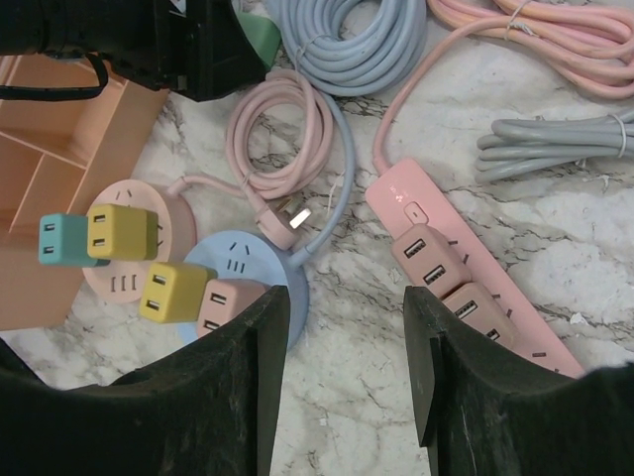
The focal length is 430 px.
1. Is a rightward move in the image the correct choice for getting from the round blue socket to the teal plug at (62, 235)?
no
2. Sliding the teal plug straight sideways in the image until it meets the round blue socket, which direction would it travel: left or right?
right
